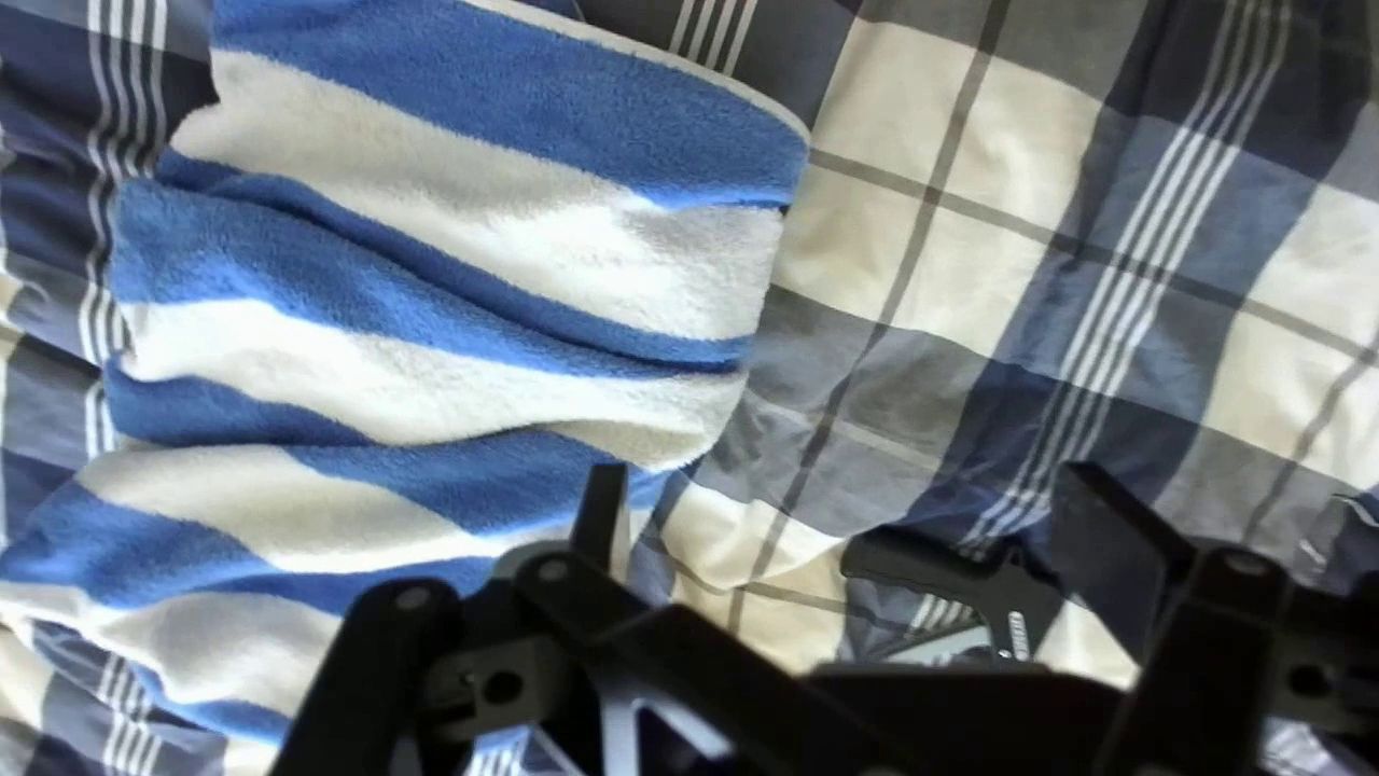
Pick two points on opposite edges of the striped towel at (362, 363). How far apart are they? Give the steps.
True span ≈ 31.5 cm
Edges: (110, 279), (674, 468)
Apparent span = sqrt((674 - 110)^2 + (468 - 279)^2) = 595 px
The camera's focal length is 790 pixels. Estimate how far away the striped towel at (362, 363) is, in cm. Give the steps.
Depth = focal length * true span / apparent span = 790 * 31.5 / 595 = 41.8 cm
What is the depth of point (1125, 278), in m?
0.466
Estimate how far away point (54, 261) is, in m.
0.472
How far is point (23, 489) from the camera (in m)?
0.534
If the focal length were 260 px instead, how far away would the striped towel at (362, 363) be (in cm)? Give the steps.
Depth = focal length * true span / apparent span = 260 * 31.5 / 595 = 13.8 cm
